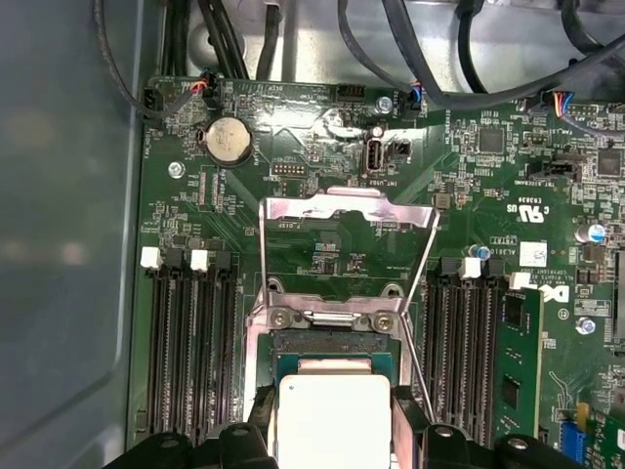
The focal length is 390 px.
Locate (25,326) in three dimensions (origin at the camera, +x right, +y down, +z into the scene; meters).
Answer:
(-0.082, 0.025, 0.110)

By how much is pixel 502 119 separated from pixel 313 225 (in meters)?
0.10

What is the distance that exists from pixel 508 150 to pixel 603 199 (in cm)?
5.1

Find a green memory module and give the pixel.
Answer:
(508, 362)

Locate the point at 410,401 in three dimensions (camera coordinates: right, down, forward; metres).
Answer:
(0.035, 0.057, 0.136)

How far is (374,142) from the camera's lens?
168 millimetres

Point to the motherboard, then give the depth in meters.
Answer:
(468, 176), 0.182 meters

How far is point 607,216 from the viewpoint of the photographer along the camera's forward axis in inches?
7.20

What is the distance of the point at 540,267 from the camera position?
0.18 metres

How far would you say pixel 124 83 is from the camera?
0.16m

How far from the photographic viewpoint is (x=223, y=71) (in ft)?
0.63

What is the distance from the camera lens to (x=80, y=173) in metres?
0.13

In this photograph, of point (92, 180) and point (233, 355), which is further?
point (233, 355)

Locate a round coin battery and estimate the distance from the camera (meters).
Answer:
[227,141], 0.173 meters

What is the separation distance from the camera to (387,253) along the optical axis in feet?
0.59

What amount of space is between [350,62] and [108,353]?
0.18 metres

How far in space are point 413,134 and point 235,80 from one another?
3.41 inches

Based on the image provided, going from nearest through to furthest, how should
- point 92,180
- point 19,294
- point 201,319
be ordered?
point 19,294 < point 92,180 < point 201,319

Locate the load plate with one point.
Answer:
[346,200]

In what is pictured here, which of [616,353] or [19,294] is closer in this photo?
[19,294]

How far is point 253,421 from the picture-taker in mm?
118

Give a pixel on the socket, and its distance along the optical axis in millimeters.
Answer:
(332,344), 155 millimeters
